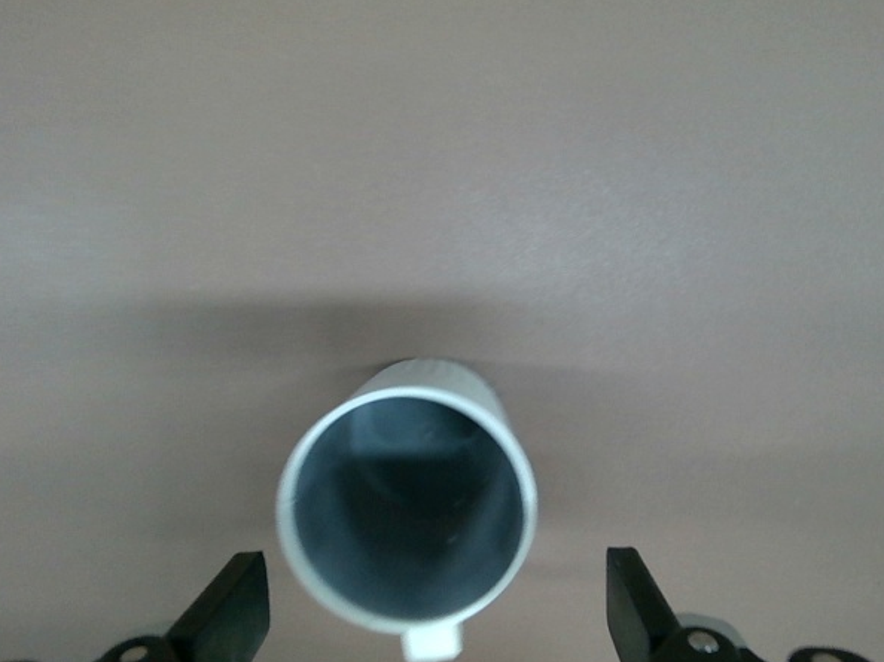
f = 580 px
The horizontal offset in the image from the tool tip to the cup at (407, 500) is 0.02 m to the left.
Ignoring sideways offset, the cup at (407, 500) is ahead of the fingertips along the gripper's axis by 0.11 m.
